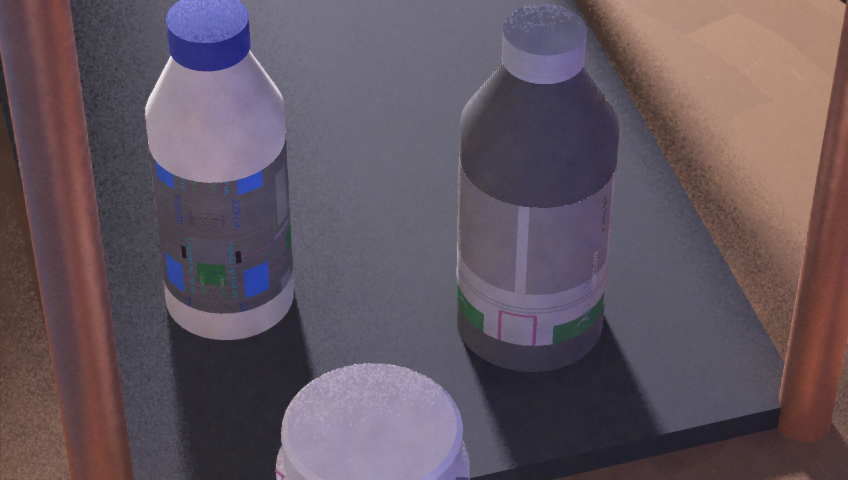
Question: So is the surface at column 167, row 132 further from the camera than 170 centimetres, would you say?
A. Yes
B. No
Answer: B

Question: Which lies at a shorter distance from the camera: the bottle at column 535, row 199 or the surface at column 321, row 6?
A. the surface at column 321, row 6
B. the bottle at column 535, row 199
Answer: B

Question: Which is closest to the camera between the surface at column 90, row 292 and the surface at column 653, row 431?
A. the surface at column 653, row 431
B. the surface at column 90, row 292
Answer: B

